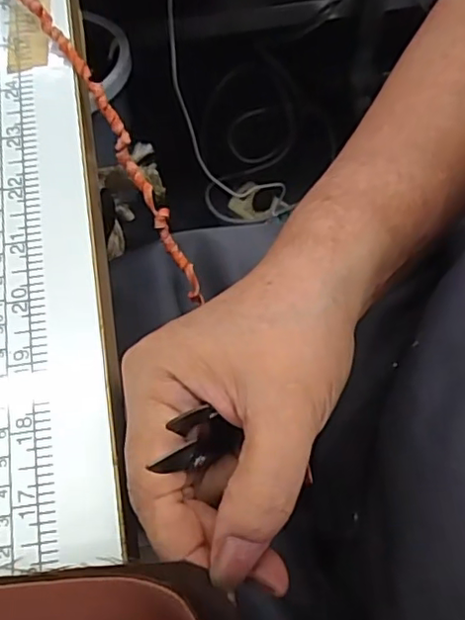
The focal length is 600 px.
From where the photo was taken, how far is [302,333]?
7.89 inches

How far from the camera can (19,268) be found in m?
0.230

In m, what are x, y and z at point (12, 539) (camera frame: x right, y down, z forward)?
(-0.074, 0.077, 0.193)

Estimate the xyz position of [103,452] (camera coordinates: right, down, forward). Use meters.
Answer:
(-0.046, 0.050, 0.205)

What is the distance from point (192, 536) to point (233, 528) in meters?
0.014

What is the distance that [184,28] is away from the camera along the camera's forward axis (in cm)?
92.2

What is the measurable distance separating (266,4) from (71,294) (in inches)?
33.81

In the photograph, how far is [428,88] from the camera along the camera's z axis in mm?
273

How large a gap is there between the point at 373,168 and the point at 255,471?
132 mm

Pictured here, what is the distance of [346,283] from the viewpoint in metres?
0.221

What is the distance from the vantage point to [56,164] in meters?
0.250

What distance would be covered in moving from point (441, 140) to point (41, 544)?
0.722ft

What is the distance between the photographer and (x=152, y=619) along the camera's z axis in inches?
6.76

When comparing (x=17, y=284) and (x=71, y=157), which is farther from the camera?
(x=71, y=157)

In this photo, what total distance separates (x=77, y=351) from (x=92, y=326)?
0.011 meters

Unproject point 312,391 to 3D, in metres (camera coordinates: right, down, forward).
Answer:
(0.025, 0.027, 0.197)

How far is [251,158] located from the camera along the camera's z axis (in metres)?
1.148

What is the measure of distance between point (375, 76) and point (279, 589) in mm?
1071

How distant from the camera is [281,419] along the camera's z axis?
0.192 m
